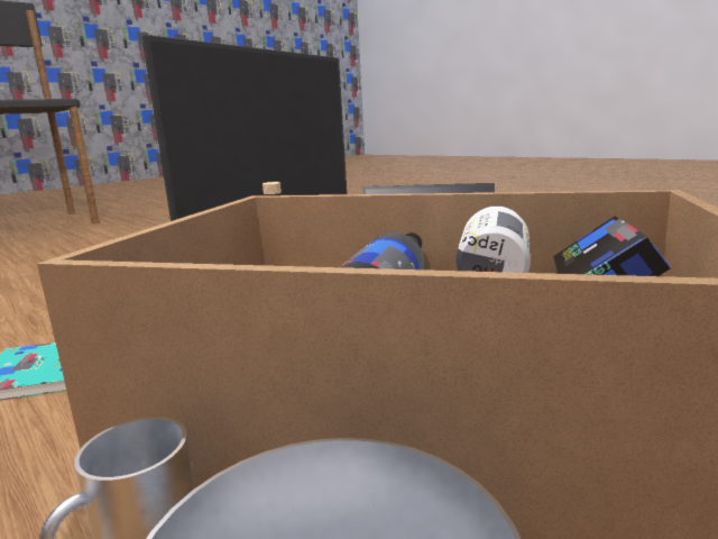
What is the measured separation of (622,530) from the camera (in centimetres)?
36.9

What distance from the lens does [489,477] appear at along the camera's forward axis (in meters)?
0.39

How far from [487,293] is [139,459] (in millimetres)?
313

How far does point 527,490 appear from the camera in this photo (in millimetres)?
381

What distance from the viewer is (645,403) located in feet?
1.11

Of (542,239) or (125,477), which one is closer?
(125,477)

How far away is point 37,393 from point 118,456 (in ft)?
1.17

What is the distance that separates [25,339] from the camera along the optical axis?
34.58 inches

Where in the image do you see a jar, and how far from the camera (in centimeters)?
[495,243], 56.6 centimeters

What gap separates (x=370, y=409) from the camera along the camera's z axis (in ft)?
1.31

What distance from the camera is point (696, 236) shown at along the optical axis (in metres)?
0.55

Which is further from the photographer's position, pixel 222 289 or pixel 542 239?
pixel 542 239

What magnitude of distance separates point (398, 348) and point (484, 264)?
9.34 inches

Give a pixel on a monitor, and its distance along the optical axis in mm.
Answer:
(244, 121), 1044 mm

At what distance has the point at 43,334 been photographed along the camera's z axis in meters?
0.90

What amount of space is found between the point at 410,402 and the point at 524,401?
0.270 ft

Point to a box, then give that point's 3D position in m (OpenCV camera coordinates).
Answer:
[611,253], at (0.250, -0.016, 0.511)

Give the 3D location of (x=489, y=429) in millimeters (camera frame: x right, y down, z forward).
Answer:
(95, 116, 376)

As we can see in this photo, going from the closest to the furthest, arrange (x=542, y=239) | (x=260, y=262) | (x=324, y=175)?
(x=542, y=239), (x=260, y=262), (x=324, y=175)

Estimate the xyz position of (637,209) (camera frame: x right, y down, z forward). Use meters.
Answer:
(0.355, -0.076, 0.659)
